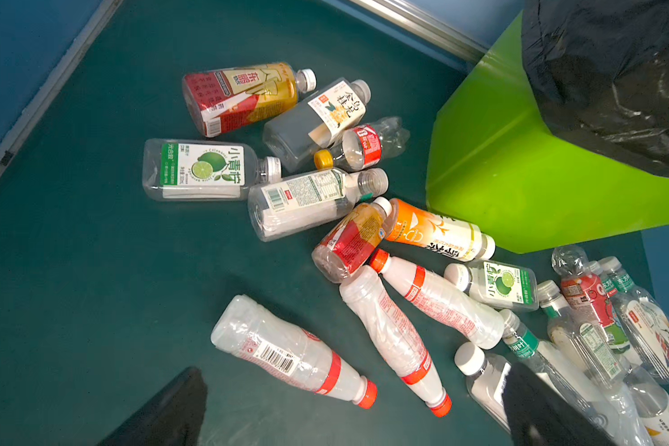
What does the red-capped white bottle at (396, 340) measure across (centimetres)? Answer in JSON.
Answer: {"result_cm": 5.1}
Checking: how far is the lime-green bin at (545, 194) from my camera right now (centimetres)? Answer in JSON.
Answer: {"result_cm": 40.3}
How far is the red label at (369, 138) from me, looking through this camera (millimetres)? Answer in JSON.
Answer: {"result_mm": 439}
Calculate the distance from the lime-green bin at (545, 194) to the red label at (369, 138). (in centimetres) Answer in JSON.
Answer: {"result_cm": 24.9}
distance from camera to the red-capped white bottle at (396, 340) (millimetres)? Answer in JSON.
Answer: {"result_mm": 369}
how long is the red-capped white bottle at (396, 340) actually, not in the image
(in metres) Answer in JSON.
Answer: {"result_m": 0.209}
